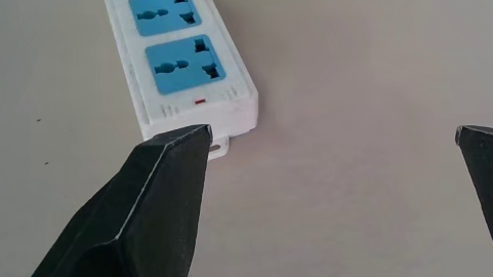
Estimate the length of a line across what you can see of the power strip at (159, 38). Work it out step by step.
Real span ≈ 5.7 cm
Edges: (119, 50), (221, 21)
Span in pixels = √((221 - 119)² + (50 - 21)²) = 106 px
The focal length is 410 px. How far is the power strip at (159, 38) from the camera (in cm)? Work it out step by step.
Distance from the camera = focal length × real span / span in pixels = 410 × 5.7 / 106 = 22.0 cm
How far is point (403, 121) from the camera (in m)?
0.251
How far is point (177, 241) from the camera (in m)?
0.079
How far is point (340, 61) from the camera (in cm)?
27.3
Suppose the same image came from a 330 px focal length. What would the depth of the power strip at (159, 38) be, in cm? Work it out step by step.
Distance from the camera = focal length × real span / span in pixels = 330 × 5.7 / 106 = 17.7 cm
